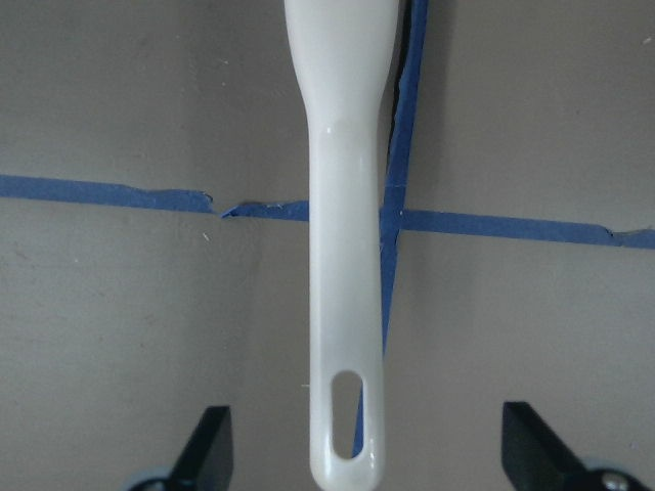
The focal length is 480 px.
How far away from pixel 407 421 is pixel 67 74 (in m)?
0.229

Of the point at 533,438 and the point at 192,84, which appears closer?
the point at 533,438

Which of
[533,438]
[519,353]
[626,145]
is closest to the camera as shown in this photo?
[533,438]

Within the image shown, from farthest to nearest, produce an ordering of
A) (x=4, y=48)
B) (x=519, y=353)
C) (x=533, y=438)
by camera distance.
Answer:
1. (x=519, y=353)
2. (x=4, y=48)
3. (x=533, y=438)

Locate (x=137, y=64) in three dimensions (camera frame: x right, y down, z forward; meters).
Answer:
(-0.081, -0.077, 0.200)

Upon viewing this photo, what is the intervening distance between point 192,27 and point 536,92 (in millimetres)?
151

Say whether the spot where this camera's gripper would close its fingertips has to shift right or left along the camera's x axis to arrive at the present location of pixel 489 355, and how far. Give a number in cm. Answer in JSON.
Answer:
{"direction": "right", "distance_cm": 6.9}

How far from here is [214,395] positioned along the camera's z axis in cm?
23.9

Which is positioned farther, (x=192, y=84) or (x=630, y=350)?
(x=630, y=350)

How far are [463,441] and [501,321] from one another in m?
0.070

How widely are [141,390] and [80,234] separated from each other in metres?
0.082

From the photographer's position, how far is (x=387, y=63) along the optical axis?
0.507ft

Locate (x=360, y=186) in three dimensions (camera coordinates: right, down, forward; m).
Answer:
(0.010, -0.019, 0.153)

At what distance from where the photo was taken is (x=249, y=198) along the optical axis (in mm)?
216

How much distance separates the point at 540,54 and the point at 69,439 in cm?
29.2

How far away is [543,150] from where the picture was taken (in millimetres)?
217

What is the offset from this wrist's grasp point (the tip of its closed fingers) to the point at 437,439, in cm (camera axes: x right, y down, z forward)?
(4.5, 4.4, 9.1)

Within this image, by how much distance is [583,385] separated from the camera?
9.73 inches

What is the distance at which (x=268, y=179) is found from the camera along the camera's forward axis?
8.44 inches

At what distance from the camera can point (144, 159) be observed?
21.0 centimetres

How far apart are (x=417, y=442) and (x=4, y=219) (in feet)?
0.748

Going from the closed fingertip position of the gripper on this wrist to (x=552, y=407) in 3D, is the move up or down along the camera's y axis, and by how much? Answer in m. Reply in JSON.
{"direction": "down", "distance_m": 0.027}

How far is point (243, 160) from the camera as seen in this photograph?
0.212 m

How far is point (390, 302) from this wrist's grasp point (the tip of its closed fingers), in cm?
7.9

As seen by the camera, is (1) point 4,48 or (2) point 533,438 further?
(1) point 4,48

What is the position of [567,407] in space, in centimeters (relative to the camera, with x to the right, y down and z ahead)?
(12.6, 8.5, 25.0)

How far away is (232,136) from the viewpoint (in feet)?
0.686
